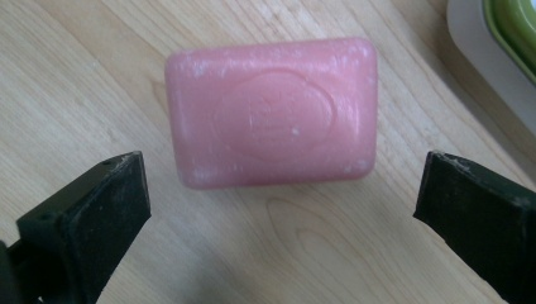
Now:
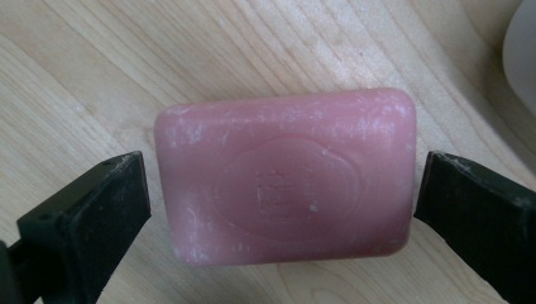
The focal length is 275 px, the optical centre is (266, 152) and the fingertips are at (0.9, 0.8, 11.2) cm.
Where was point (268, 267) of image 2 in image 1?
[258, 209]
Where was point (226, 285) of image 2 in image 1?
[221, 227]
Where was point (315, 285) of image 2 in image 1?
[300, 225]
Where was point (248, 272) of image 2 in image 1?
[240, 214]
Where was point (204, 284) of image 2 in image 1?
[200, 226]
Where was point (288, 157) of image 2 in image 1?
[274, 85]
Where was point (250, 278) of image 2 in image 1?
[242, 219]
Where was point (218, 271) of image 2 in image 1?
[213, 214]
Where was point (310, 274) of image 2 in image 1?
[295, 215]
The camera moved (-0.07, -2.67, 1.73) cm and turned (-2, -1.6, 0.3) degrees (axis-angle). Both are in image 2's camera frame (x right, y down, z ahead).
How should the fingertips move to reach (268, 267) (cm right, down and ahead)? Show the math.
Same point in image 1: (258, 209)
Lens distortion: small
With the camera's turn undone = (258, 209) rotated by (2, 1.6, -0.3) degrees = (266, 199)
Disparity in y = 199 − 267 = -68 px
Pixels from centre = 199 − 152 = 47 px
Depth = (focal length × move down − pixels from centre × move ahead) / disparity = (275 × (-2.67) − 47 × 1.73) / (-68) = (-734.25 − 81.31) / (-68) = -815.56 / (-68) = 12.0 cm
Right of the camera = (x − centre x) × depth / focal length = (268 − 266) × 12.0 / 275 = 0.1 cm
Down from the camera = (y − centre y) × depth / focal length = (267 − 152) × 12.0 / 275 = 5.0 cm
Offset = (right, down, depth) − fingertips = (0.1, 5.0, 12.0) − (0.9, 0.8, 11.2) = (-0.8, 4.2, 0.8) cm
Between the fingers? no
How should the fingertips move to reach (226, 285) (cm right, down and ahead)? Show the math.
Same point in image 1: (221, 227)
Lens distortion: small
With the camera's turn undone = (221, 227) rotated by (2, 1.6, -0.3) degrees = (230, 217)
Disparity in y = 217 − 285 = -68 px
Pixels from centre = 217 − 152 = 65 px
Depth = (focal length × move down − pixels from centre × move ahead) / disparity = (275 × (-2.67) − 65 × 1.73) / (-68) = (-734.25 − 112.45) / (-68) = -846.7 / (-68) = 12.5 cm
Right of the camera = (x − centre x) × depth / focal length = (226 − 266) × 12.5 / 275 = -1.8 cm
Down from the camera = (y − centre y) × depth / focal length = (285 − 152) × 12.5 / 275 = 6.0 cm
Offset = (right, down, depth) − fingertips = (-1.8, 6.0, 12.5) − (0.9, 0.8, 11.2) = (-2.7, 5.2, 1.3) cm
Between the fingers? no
